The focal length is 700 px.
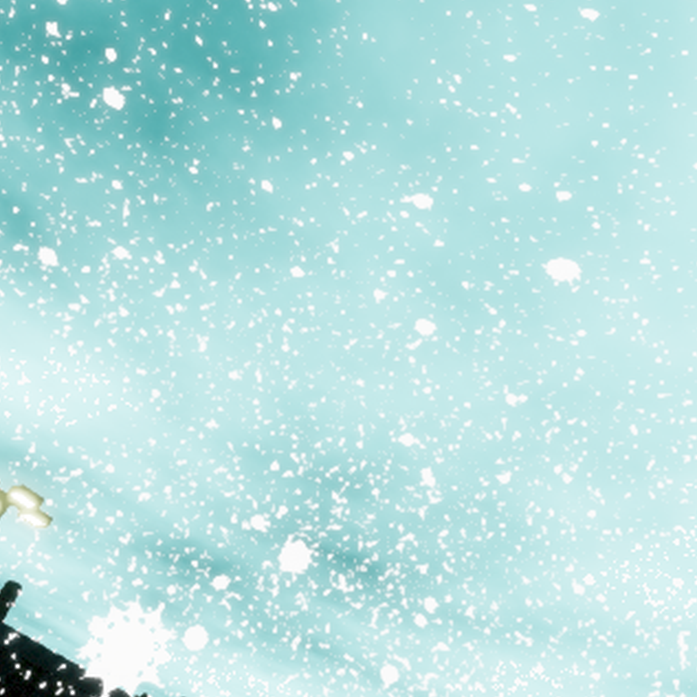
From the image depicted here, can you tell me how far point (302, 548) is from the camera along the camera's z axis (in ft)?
11.7

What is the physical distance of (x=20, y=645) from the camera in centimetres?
3890

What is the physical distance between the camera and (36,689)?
3931 centimetres

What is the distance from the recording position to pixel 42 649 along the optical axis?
130 feet
